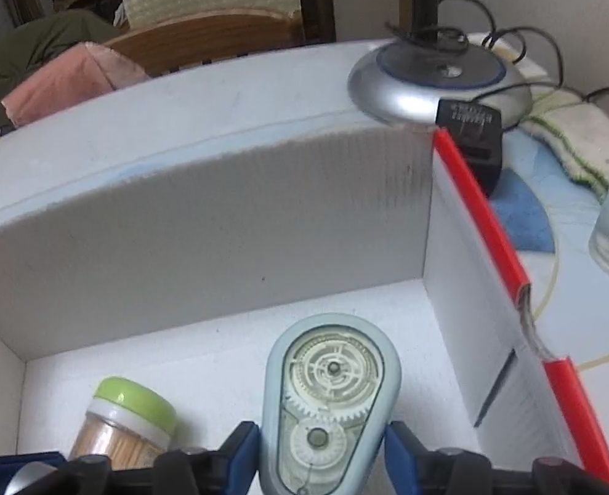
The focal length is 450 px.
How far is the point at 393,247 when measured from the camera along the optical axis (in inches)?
10.09

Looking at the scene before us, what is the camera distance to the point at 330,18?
6.242 ft

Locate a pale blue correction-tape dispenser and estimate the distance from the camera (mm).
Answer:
[329, 403], 137 mm

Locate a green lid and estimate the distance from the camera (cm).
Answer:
(137, 401), 20.3 cm

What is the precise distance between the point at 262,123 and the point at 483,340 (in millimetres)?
313

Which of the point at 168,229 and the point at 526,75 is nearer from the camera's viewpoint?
the point at 168,229

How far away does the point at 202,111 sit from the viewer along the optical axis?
0.462 m

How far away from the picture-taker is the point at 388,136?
0.674ft

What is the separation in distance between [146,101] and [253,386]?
1.300 feet

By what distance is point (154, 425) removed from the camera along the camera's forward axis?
20.1cm

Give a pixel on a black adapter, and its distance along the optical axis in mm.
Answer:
[470, 141], 314 mm

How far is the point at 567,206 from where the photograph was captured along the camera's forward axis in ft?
1.031

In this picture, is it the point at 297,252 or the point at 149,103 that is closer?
the point at 297,252

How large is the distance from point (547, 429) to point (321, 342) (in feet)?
0.272

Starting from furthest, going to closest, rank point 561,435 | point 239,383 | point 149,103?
point 149,103 → point 239,383 → point 561,435

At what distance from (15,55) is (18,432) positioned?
1.139 meters

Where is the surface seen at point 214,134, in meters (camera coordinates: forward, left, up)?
(0.428, 0.086, 0.110)

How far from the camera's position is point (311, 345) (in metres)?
0.151

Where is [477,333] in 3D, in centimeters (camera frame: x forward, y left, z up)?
(19.0, -7.6, -3.6)

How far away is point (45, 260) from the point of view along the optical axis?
0.725ft
